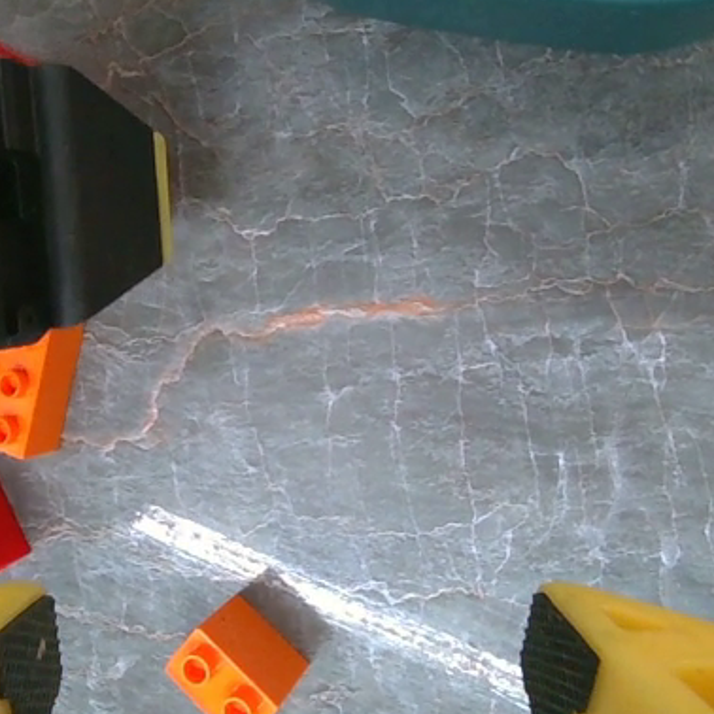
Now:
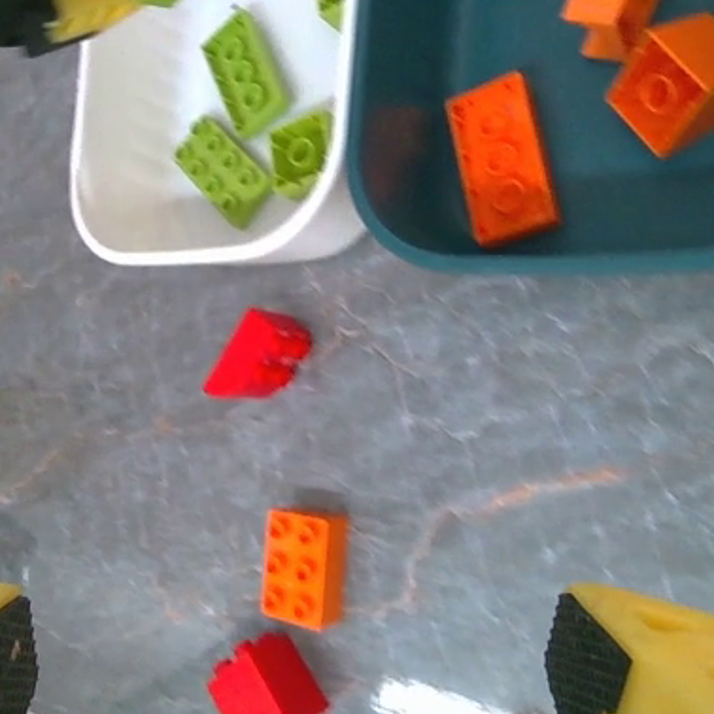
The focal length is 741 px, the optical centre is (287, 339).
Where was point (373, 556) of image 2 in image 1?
[110, 373]
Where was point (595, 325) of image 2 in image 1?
[449, 111]
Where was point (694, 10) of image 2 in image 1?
out of view
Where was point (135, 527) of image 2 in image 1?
out of view
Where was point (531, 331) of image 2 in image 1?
[366, 106]
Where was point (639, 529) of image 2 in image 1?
[444, 379]
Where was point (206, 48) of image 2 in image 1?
out of view
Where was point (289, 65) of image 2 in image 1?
out of view
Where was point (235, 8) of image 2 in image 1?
out of view
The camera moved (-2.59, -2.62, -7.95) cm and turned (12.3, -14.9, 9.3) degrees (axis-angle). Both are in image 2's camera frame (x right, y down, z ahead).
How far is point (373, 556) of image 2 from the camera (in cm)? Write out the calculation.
Same point in image 1: (110, 373)
Lens distortion: small
With the camera's turn undone = (110, 373) rotated by (-12.3, 14.9, -9.3) degrees = (324, 547)
Shift in x = 324 - 373 = -49 px
Pixels from centre = 324 - 287 = 37 px
Depth = (focal length * move right - pixels from centre * move ahead) / shift = (741 * (-2.59) - 37 * (-7.95)) / (-49) = (-1919.19 - (-294.15)) / (-49) = -1625.04 / (-49) = 33.2 cm
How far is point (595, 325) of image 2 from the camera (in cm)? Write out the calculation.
Same point in image 1: (449, 111)
Lens distortion: small
With the camera's turn undone = (449, 111) rotated by (-12.3, 14.9, -9.3) degrees = (625, 225)
Shift in y = 225 - 325 = -100 px
Pixels from centre = 225 - 339 = -114 px
Depth = (focal length * move down - pixels from centre * move ahead) / shift = (741 * (-2.62) - (-114) * (-7.95)) / (-100) = (-1941.42 - 906.3) / (-100) = -2847.72 / (-100) = 28.5 cm
